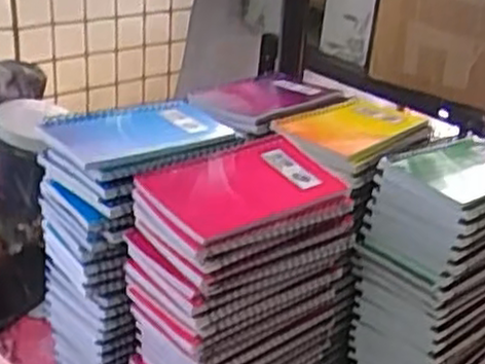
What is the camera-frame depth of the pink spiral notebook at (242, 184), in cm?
53.8
